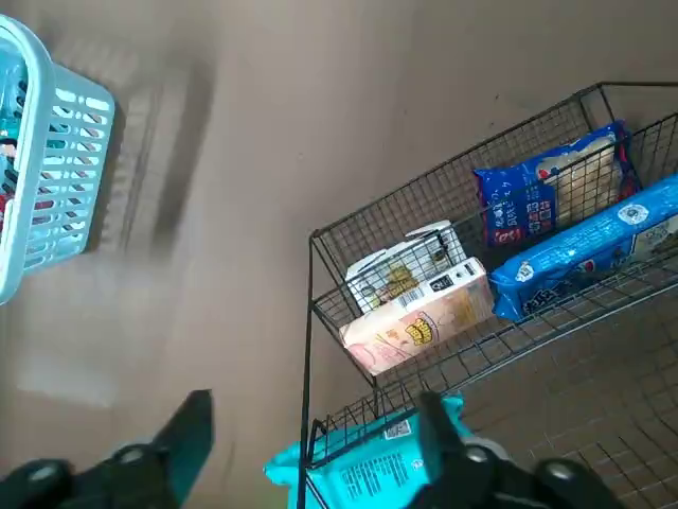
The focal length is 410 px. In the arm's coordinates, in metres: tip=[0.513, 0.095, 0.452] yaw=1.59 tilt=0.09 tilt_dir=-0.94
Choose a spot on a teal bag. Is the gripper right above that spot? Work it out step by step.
Teal bag: pixel (360, 467)
Going straight down, the gripper lands at: (357, 243)
Offset right in the image ≈ 0.014 m
Offset up in the image ≈ -0.073 m
Image right, in the arm's axes = (cos(yaw), sin(yaw)) = (cos(1.59), sin(1.59)) = (-0.019, 1.000)
Image up, in the arm's axes = (-sin(yaw), cos(yaw)) = (-1.000, -0.019)
Move = offset right × image right + offset up × image up = 0.014 × (-0.019, 1.000) + (-0.073) × (-1.000, -0.019) = (0.073, 0.015) m
Target = tip + move = (0.513, 0.095) + (0.073, 0.015) = (0.586, 0.110) m
Length of the move = √(0.073² + 0.015²) = 0.075 m
Lined up (within 0.02 m)? 0.075 ≥ 0.02, so no
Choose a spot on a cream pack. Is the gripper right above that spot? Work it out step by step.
Cream pack: pixel (418, 319)
Going straight down, the gripper lands at: (357, 243)
Offset right in the image ≈ 0.066 m
Offset up in the image ≈ -0.050 m
Image right, in the arm's axes = (cos(yaw), sin(yaw)) = (cos(1.59), sin(1.59)) = (-0.019, 1.000)
Image up, in the arm's axes = (-sin(yaw), cos(yaw)) = (-1.000, -0.019)
Move = offset right × image right + offset up × image up = 0.066 × (-0.019, 1.000) + (-0.050) × (-1.000, -0.019) = (0.049, 0.067) m
Target = tip + move = (0.513, 0.095) + (0.049, 0.067) = (0.562, 0.162) m
Length of the move = √(0.049² + 0.067²) = 0.083 m
Lined up (within 0.02 m)? 0.083 ≥ 0.02, so no
